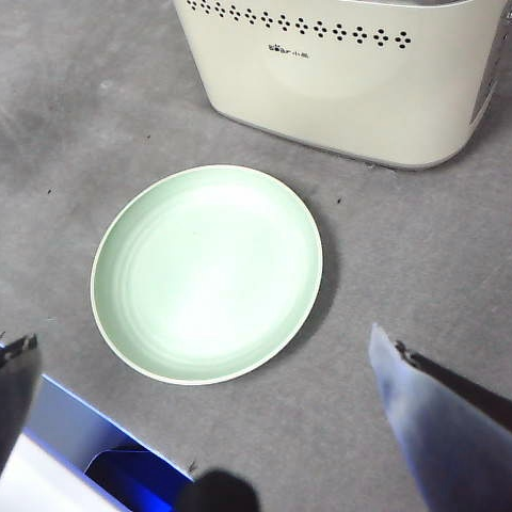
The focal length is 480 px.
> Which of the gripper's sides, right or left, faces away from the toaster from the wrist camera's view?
Left.
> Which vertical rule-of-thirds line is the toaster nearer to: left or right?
Right.
